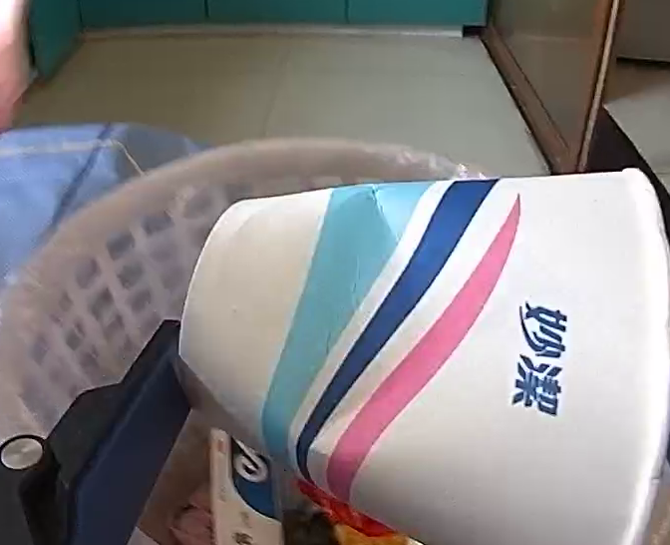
Camera-to-point (445,430) range?
Answer:
The camera is 93 millimetres from point (445,430).
Which lies at the greater depth: point (245,29) or point (49,510)?
Answer:
Point (245,29) sits farther back.
Estimate the true distance between point (445,430) and point (37,389).
Answer:
I'd say 186 millimetres.
Is it the case that point (47,450) is closer to the camera than point (288,5)? (Y/N)
Answer:
Y
In terms of depth, which comes first from the camera: point (497,41) or point (37,389)?
Answer:
Point (37,389) is the nearer one.
what is distance between point (47,450) and point (497,41)
Answer:
They're about 1709 millimetres apart.
